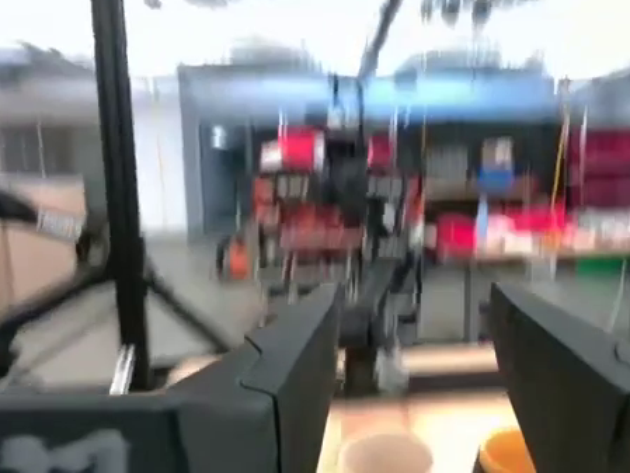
Operator: From the tips of the fingers, how far forward along the approach axis is the beige cup at 387,451 (m)? Use a full sentence.
Robot: To be level with the beige cup at 387,451, the gripper must still advance 0.216 m.
Operator: Up or down, and how much, to bring the fingers in line with the beige cup at 387,451 in the wrist camera picture (m)? Use a full sentence.
Robot: In the gripper's frame, the beige cup at 387,451 sits relative to its pointing line, up or down, at 0.283 m down.
